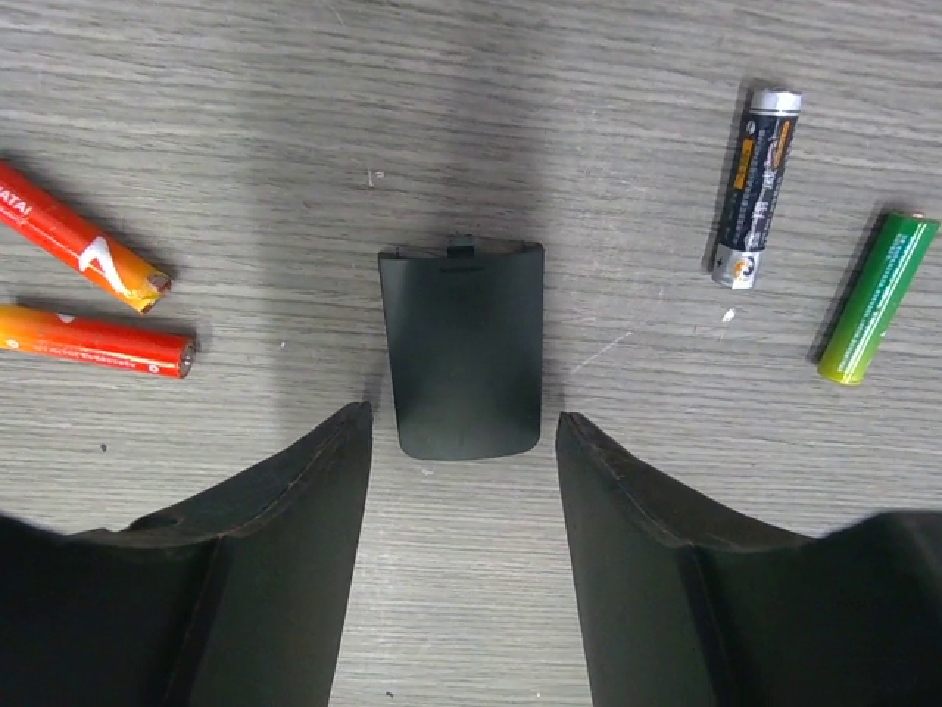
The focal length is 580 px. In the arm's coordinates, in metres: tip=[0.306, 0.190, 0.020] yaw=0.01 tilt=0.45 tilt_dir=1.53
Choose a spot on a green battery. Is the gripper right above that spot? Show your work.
Green battery: pixel (879, 296)
Spot straight below the gripper: (462, 420)
Offset right in the image ≈ 0.099 m
Offset up in the image ≈ 0.035 m
Image right, in the arm's axes = (cos(yaw), sin(yaw)) = (cos(0.01), sin(0.01)) = (1.000, 0.010)
Image up, in the arm's axes = (-sin(yaw), cos(yaw)) = (-0.010, 1.000)
Move = offset right * image right + offset up * image up = 0.099 * (1.000, 0.010) + 0.035 * (-0.010, 1.000) = (0.099, 0.036) m
Target = tip + move = (0.306, 0.190) + (0.099, 0.036) = (0.405, 0.226) m
Distance to move = sqrt(0.099^2 + 0.036^2) = 0.105 m
Lined up (within 0.02 m)? 0.105 >= 0.02, so no
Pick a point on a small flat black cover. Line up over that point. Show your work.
Small flat black cover: pixel (462, 348)
Spot straight below the gripper: (462, 420)
Offset right in the image ≈ 0.000 m
Offset up in the image ≈ 0.021 m
Image right, in the arm's axes = (cos(yaw), sin(yaw)) = (cos(0.01), sin(0.01)) = (1.000, 0.010)
Image up, in the arm's axes = (-sin(yaw), cos(yaw)) = (-0.010, 1.000)
Move = offset right * image right + offset up * image up = 0.000 * (1.000, 0.010) + 0.021 * (-0.010, 1.000) = (0.000, 0.021) m
Target = tip + move = (0.306, 0.190) + (0.000, 0.021) = (0.306, 0.211) m
Distance to move = sqrt(0.000^2 + 0.021^2) = 0.021 m
Lined up already (within 0.02 m)? 0.021 >= 0.02, so no
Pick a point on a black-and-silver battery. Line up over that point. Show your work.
Black-and-silver battery: pixel (754, 184)
Spot straight below the gripper: (462, 420)
Offset right in the image ≈ 0.063 m
Offset up in the image ≈ 0.060 m
Image right, in the arm's axes = (cos(yaw), sin(yaw)) = (cos(0.01), sin(0.01)) = (1.000, 0.010)
Image up, in the arm's axes = (-sin(yaw), cos(yaw)) = (-0.010, 1.000)
Move = offset right * image right + offset up * image up = 0.063 * (1.000, 0.010) + 0.060 * (-0.010, 1.000) = (0.062, 0.061) m
Target = tip + move = (0.306, 0.190) + (0.062, 0.061) = (0.368, 0.251) m
Distance to move = sqrt(0.062^2 + 0.061^2) = 0.087 m
Lined up already (within 0.02 m)? 0.087 >= 0.02, so no
